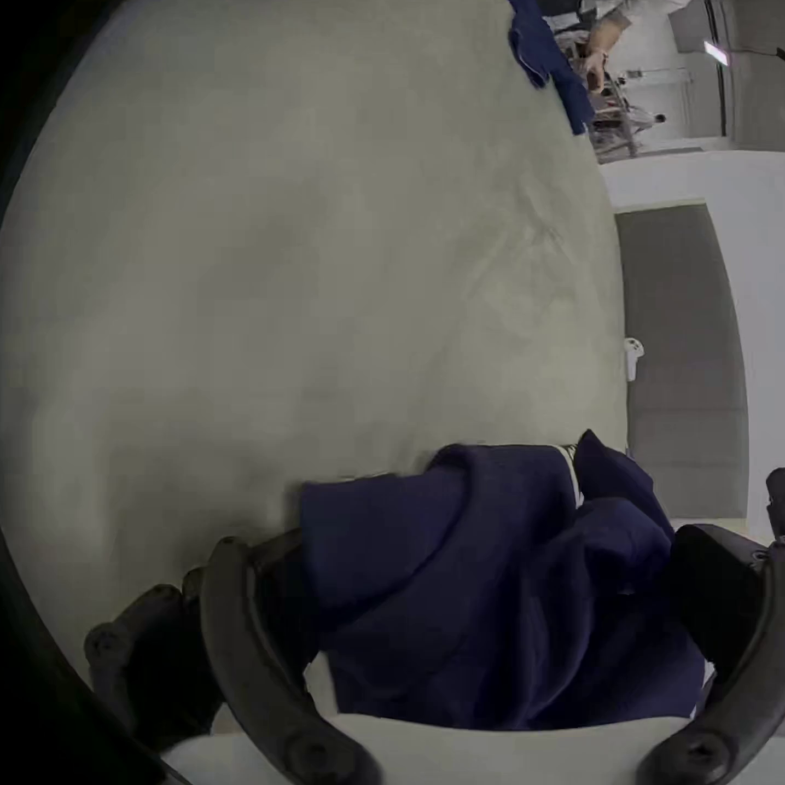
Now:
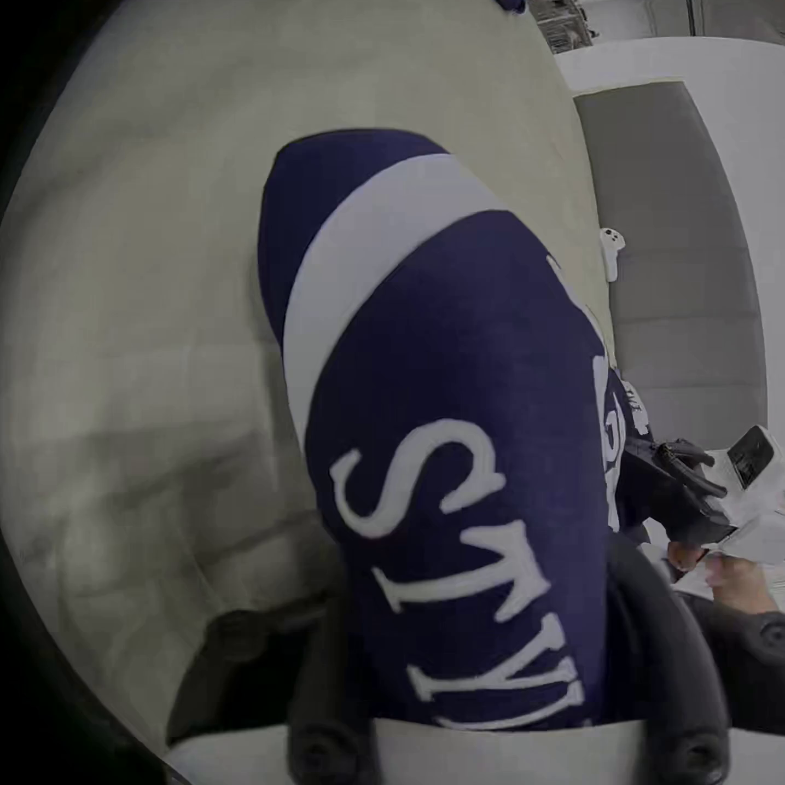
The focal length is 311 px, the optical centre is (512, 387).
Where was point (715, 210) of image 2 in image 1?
[719, 324]
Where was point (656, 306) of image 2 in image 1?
[664, 401]
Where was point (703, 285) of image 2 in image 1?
[702, 386]
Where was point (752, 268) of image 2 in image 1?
[745, 372]
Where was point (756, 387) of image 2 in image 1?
[740, 469]
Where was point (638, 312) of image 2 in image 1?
[648, 406]
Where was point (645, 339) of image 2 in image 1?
[653, 428]
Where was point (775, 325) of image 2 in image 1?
[760, 419]
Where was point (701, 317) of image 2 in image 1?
[699, 412]
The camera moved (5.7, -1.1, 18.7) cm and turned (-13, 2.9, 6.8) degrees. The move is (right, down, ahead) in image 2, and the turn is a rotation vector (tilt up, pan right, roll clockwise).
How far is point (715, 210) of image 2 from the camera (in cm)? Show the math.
In image 1: (719, 324)
Lens distortion: too large to triangulate
Estimated depth ≈ 57.0 cm
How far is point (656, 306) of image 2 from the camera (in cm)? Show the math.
In image 1: (664, 401)
Lens distortion: too large to triangulate
Estimated depth ≈ 65.4 cm
